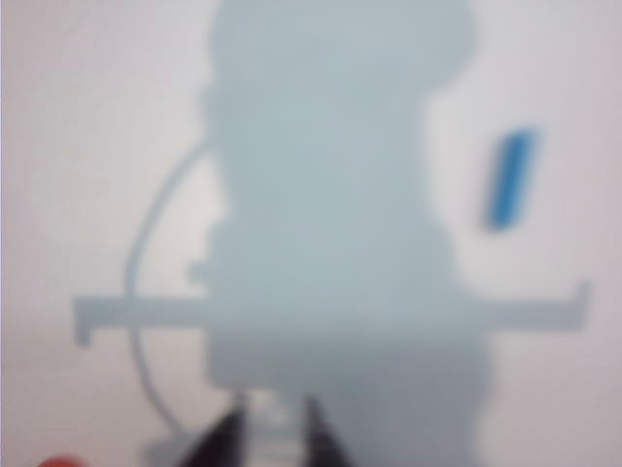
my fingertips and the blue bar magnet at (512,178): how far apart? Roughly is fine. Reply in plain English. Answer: Around 11 centimetres to the blue bar magnet at (512,178).
